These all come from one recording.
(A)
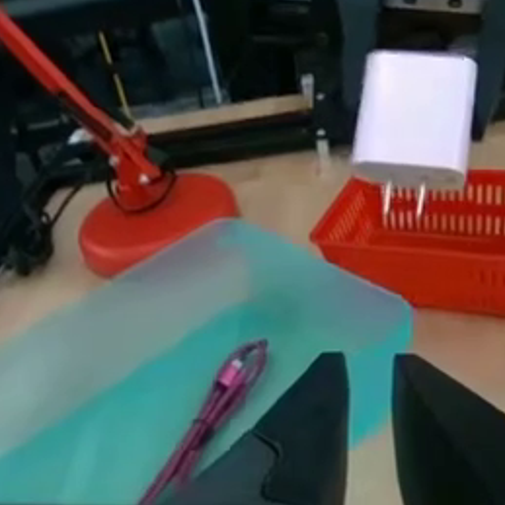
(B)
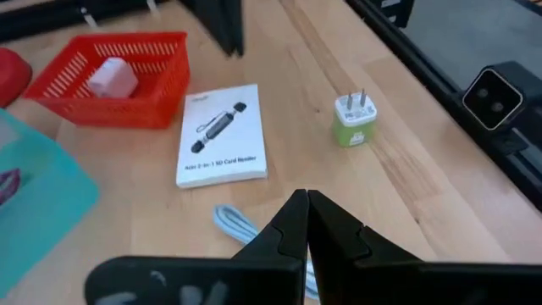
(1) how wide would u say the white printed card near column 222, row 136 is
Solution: roughly 8.3 centimetres
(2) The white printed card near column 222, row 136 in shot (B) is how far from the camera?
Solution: It's 27.5 centimetres away.
